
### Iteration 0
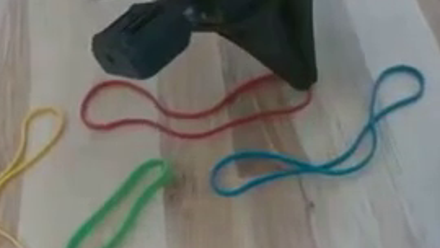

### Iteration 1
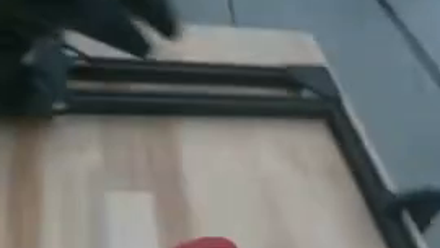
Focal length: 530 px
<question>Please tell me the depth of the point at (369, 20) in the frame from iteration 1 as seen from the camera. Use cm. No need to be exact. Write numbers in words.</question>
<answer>Two hundred seventy-six centimetres.</answer>

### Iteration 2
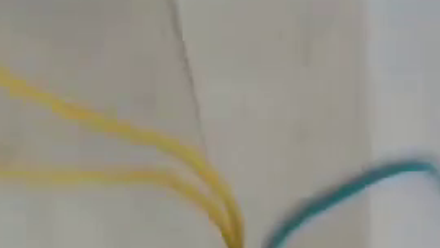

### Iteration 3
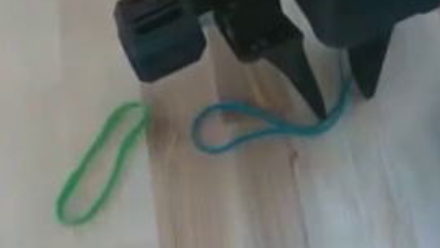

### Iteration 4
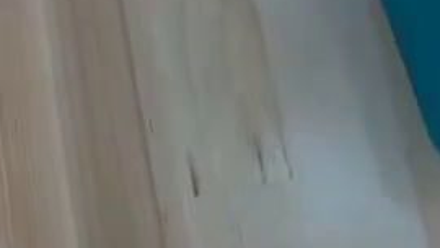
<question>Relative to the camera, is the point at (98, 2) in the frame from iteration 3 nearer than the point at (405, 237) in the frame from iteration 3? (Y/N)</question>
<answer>N.</answer>
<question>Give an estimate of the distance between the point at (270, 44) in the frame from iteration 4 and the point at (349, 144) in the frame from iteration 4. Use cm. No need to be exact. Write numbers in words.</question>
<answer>Five centimetres.</answer>
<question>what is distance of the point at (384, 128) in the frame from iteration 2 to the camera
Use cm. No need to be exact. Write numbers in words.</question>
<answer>Fifteen centimetres.</answer>
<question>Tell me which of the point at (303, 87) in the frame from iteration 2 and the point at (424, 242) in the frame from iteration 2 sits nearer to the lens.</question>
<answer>The point at (303, 87) in the frame from iteration 2.</answer>
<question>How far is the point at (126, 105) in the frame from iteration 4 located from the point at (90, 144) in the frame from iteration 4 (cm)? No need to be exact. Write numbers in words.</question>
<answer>Two centimetres.</answer>
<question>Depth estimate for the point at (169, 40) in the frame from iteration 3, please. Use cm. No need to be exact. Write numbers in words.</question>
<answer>Twenty-three centimetres.</answer>
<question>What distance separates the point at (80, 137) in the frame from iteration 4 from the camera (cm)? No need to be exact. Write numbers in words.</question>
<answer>Twenty-one centimetres.</answer>
